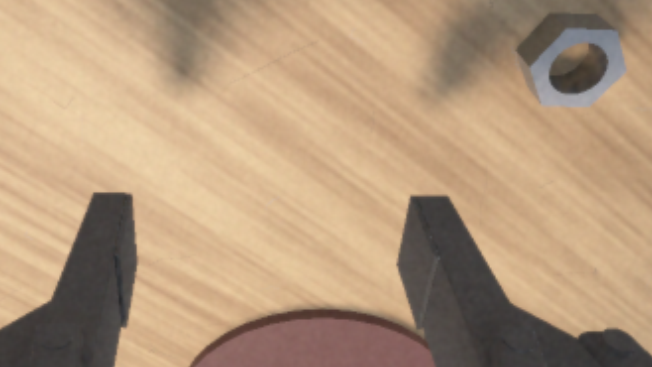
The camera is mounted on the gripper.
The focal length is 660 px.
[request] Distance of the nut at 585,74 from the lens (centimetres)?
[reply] 16.8 centimetres.
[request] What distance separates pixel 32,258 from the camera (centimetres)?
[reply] 19.1 centimetres.
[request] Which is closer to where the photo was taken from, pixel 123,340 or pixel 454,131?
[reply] Pixel 454,131.
